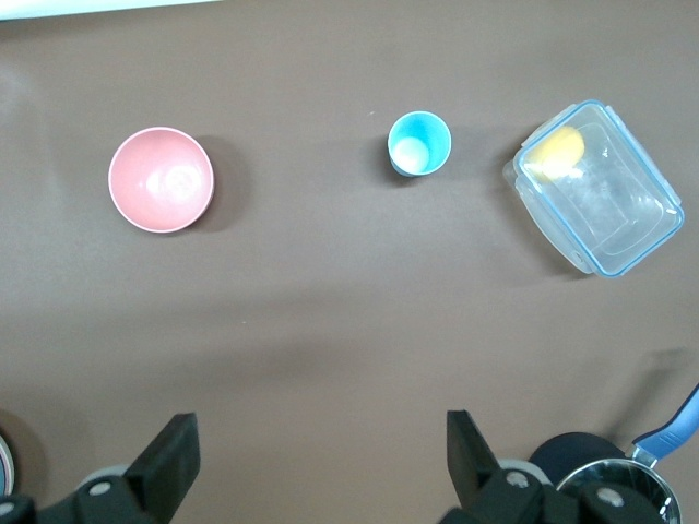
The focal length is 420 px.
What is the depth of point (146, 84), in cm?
59.1
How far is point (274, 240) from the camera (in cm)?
60.1
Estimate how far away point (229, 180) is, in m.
0.60
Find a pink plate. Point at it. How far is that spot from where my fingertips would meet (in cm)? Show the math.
Where the fingertips would meet: at (324, 417), depth: about 16.4 cm
Pink plate: at (161, 171), depth: about 58.4 cm
Ahead = object depth - fingertip depth = 58.4 - 16.4 = 42.0 cm
Right of the fingertips: about -25.5 cm
Down from the fingertips: about -18.7 cm
Distance = sqrt(ahead^2 + right^2 + down^2) = sqrt(42.0^2 + (-25.5)^2 + (-18.7)^2) = 52.6 cm
